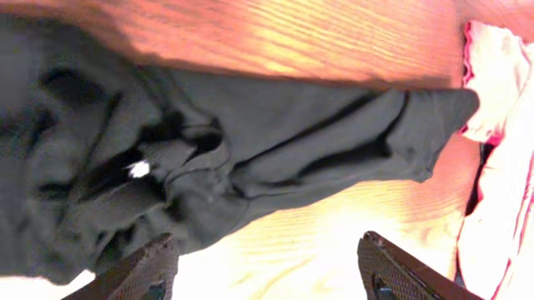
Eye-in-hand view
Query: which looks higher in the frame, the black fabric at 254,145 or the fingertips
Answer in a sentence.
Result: In the frame, the black fabric at 254,145 appears higher than the fingertips.
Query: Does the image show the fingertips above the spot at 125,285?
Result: Yes.
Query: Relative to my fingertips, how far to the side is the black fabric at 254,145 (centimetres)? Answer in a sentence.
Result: It's 1.2 centimetres left.
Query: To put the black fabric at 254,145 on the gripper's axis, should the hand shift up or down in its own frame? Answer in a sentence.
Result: It's down in the gripper's frame.
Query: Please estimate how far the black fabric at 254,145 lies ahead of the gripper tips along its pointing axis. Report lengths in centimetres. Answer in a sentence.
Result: It's 14.5 centimetres.
